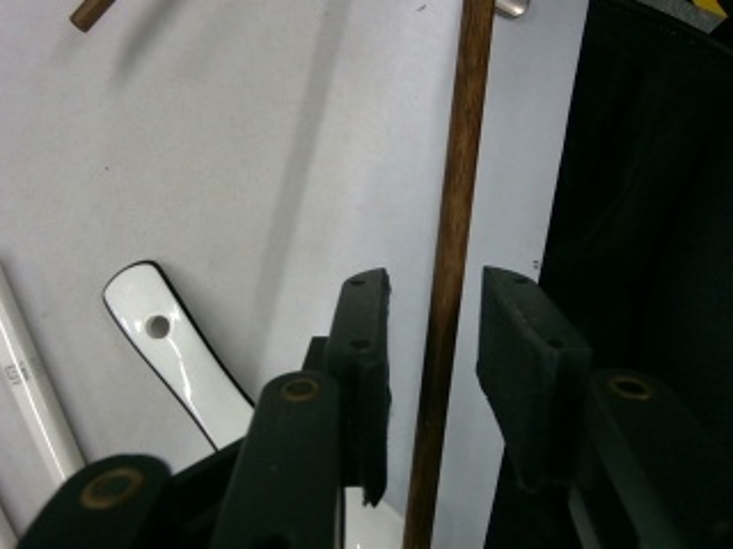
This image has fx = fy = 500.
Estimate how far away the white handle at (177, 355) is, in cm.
12.3
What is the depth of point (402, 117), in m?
0.16
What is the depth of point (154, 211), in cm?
14.2
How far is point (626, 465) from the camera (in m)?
0.06
